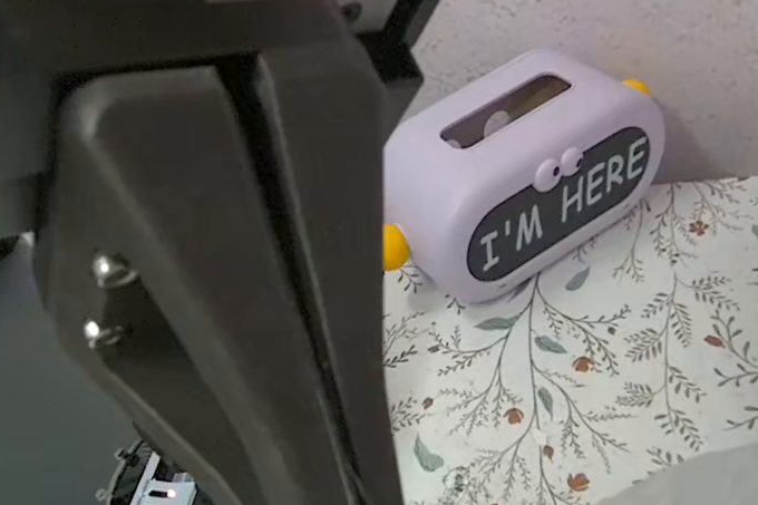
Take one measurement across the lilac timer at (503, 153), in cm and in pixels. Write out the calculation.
Actual span ≈ 13.3 cm
Edges: (467, 86), (561, 257)
Span in the image = √((561 − 467)² + (257 − 86)²) = 195 px
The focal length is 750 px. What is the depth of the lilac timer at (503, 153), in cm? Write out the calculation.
Depth = focal length × actual span / span in the image = 750 × 13.3 / 195 = 51.2 cm
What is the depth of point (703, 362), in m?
0.461
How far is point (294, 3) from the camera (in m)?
0.110
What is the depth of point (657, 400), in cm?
45.1
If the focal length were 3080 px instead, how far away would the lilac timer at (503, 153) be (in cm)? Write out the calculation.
Depth = focal length × actual span / span in the image = 3080 × 13.3 / 195 = 210.1 cm
